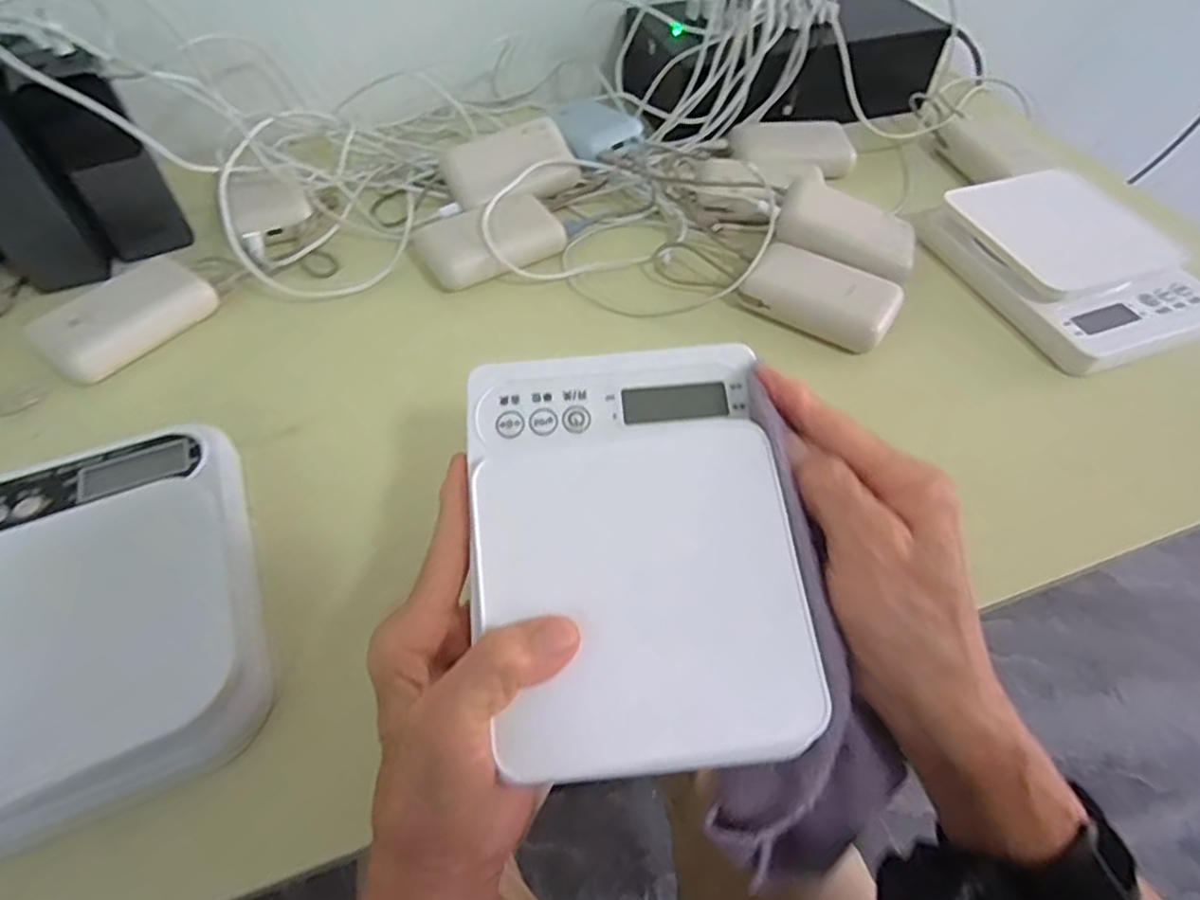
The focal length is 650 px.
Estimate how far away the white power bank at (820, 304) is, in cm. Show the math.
Edge pixels: (752, 270), (892, 325)
Real size ≈ 10.2 cm
Size in the image = √((892 - 752)² + (325 - 270)²) = 150 px
Distance = focal length · real size / size in the image = 650 · 10.2 / 150 = 44.2 cm
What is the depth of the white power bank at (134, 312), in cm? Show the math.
Edge pixels: (48, 361), (200, 276)
Real size ≈ 11.5 cm
Size in the image = √((200 - 48)² + (361 - 276)²) = 174 px
Distance = focal length · real size / size in the image = 650 · 11.5 / 174 = 43.0 cm
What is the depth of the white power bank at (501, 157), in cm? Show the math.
Edge pixels: (449, 189), (570, 149)
Real size ≈ 10.3 cm
Size in the image = √((570 - 449)² + (189 - 149)²) = 127 px
Distance = focal length · real size / size in the image = 650 · 10.3 / 127 = 52.7 cm
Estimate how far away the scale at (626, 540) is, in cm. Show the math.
Edge pixels: (648, 350), (648, 775)
Real size ≈ 17.4 cm
Size in the image = 775 - 350 = 425 px
Distance = focal length · real size / size in the image = 650 · 17.4 / 425 = 26.6 cm
